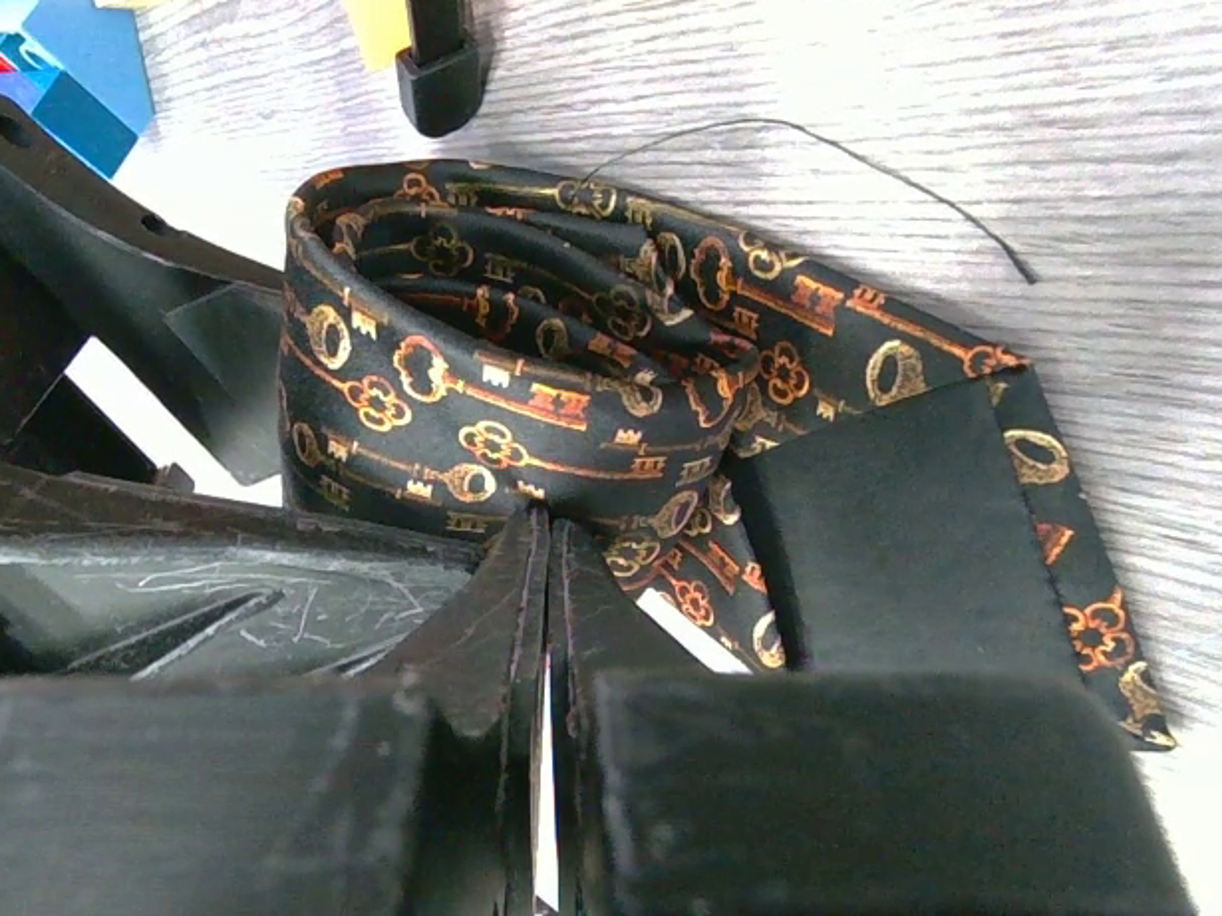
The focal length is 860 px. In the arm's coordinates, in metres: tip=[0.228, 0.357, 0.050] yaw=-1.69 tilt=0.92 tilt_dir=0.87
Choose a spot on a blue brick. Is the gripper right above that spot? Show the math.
Blue brick: at (48, 92)
Going straight down, the gripper lands at: (683, 475)
Gap right in the image ~ -0.229 m
Gap up in the image ~ 0.066 m
Image right, in the arm's axes = (cos(yaw), sin(yaw)) = (cos(-1.69), sin(-1.69)) = (-0.119, -0.993)
Image up, in the arm's axes = (-sin(yaw), cos(yaw)) = (0.993, -0.119)
Move = gap right * image right + gap up * image up = -0.229 * (-0.119, -0.993) + 0.066 * (0.993, -0.119) = (0.093, 0.220) m
Goal = tip + move = (0.228, 0.357) + (0.093, 0.220) = (0.321, 0.577) m
Length of the move = sqrt(0.093**2 + 0.220**2) = 0.239 m
Lined up (within 0.02 m)? 0.239 >= 0.02, so no
